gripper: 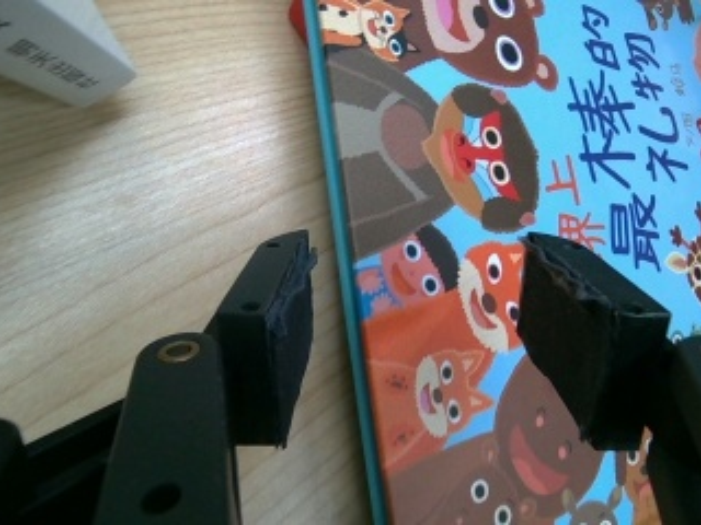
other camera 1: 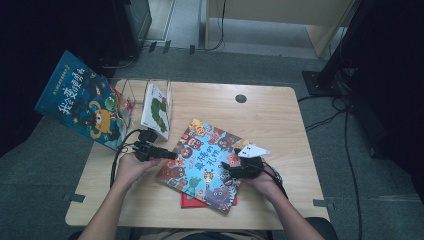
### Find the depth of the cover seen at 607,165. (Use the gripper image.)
16.0 cm

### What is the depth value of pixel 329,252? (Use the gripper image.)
13.2 cm

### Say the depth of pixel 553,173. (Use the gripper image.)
14.7 cm

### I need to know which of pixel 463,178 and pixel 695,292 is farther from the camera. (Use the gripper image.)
pixel 695,292

